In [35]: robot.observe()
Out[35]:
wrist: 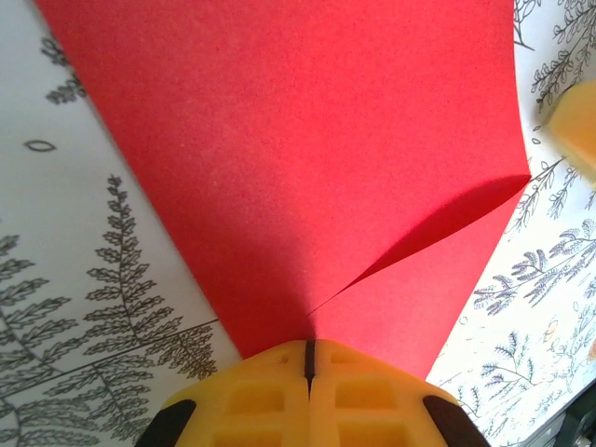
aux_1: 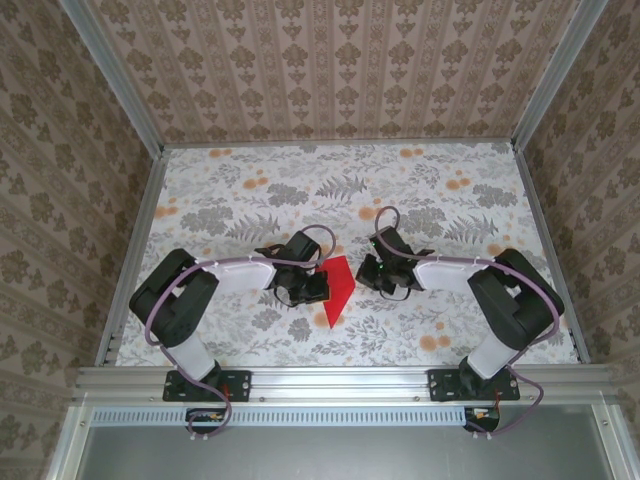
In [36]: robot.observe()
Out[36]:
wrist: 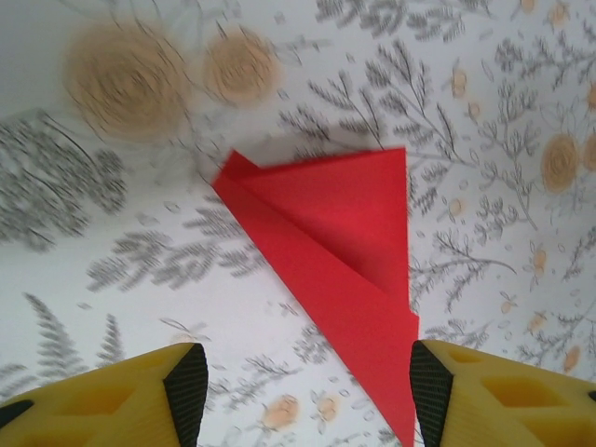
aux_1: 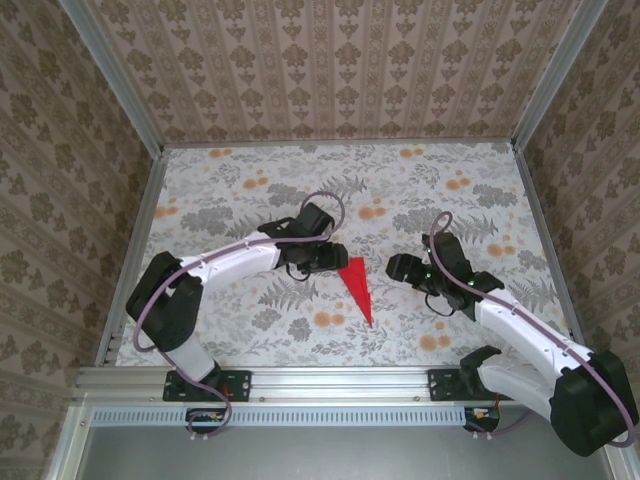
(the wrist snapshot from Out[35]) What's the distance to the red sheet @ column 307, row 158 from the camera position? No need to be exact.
7 cm
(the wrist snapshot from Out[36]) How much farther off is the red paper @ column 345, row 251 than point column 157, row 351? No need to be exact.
8 cm
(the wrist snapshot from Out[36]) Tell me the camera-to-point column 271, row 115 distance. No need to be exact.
15 cm
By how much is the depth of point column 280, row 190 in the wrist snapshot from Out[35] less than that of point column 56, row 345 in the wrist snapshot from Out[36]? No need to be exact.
6 cm
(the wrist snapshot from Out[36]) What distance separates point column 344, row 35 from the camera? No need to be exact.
16 cm
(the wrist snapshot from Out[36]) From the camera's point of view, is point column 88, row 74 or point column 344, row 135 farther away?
point column 344, row 135
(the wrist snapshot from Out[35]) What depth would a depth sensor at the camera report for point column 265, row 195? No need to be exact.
7 cm
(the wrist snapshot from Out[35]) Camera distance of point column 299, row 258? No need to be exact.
8 cm
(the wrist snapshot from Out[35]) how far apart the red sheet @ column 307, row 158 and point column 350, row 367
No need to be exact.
4 cm
